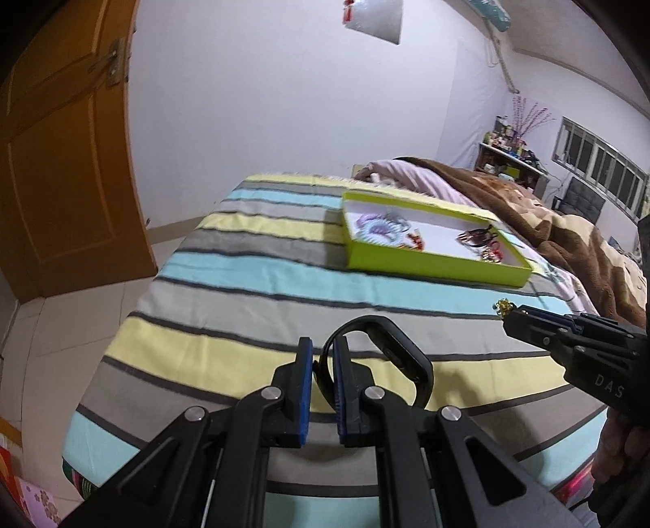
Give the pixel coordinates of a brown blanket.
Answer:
[569,236]

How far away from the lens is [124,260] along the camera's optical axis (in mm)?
803

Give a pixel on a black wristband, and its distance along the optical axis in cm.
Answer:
(390,349), 12.5 cm

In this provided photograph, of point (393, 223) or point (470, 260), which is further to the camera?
point (393, 223)

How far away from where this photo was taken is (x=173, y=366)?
0.492 feet

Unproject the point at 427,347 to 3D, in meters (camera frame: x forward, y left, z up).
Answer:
(0.192, -0.090, -0.058)

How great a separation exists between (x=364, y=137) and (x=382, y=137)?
0.455 feet

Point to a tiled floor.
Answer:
(61, 309)

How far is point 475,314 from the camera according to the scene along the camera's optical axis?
22.9 cm

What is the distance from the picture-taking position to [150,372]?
0.464 feet

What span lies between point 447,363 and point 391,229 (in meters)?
0.191

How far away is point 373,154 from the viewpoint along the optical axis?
1428mm

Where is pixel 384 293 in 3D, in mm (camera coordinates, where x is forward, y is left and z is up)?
(237, -61, -14)

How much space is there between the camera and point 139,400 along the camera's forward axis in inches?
4.84

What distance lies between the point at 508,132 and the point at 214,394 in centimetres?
300.9

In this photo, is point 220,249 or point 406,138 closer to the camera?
point 220,249

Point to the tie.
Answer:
[504, 306]

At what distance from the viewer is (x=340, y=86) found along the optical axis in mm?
1051

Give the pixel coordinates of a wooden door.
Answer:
[53,163]

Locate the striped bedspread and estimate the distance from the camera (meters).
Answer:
(252, 284), 0.226 meters

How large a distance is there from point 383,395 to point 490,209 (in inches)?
31.66

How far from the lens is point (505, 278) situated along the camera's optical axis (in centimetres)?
26.8

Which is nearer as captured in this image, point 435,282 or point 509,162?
point 435,282
